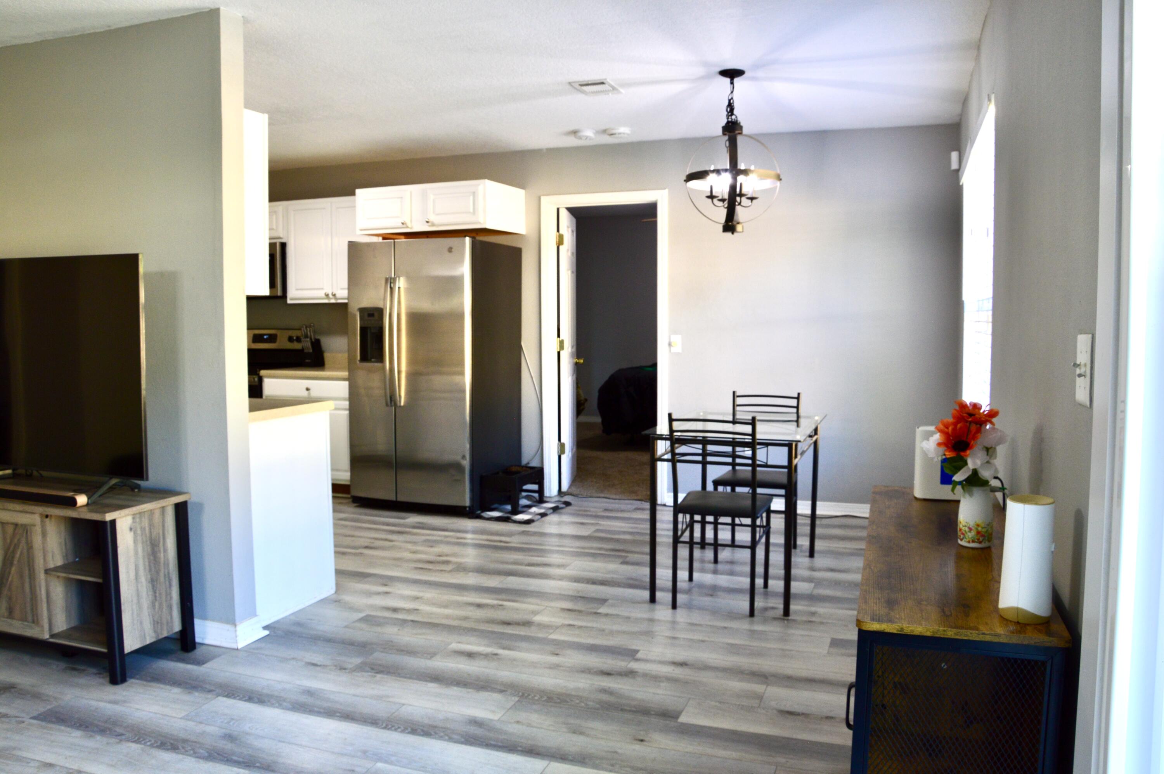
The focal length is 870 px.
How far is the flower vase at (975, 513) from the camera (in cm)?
195.6
